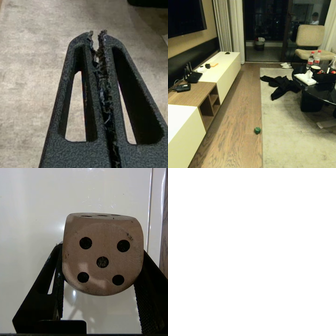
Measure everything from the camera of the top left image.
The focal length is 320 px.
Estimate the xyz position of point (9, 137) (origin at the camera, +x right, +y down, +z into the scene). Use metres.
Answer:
(-0.188, 0.131, 0.824)

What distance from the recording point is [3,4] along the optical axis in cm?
118.0

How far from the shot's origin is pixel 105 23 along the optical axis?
1163 millimetres

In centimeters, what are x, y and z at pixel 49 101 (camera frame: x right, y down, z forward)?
(-9.5, 4.5, 87.9)

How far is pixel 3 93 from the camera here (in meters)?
0.912

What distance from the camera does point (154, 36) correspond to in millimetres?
1139

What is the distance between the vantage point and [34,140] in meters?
0.827

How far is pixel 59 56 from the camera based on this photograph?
3.345 feet

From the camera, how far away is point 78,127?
2.793ft

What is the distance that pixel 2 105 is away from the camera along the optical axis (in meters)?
0.883

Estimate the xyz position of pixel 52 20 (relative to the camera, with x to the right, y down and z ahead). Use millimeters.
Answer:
(-113, -223, 1147)

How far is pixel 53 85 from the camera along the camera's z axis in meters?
0.921
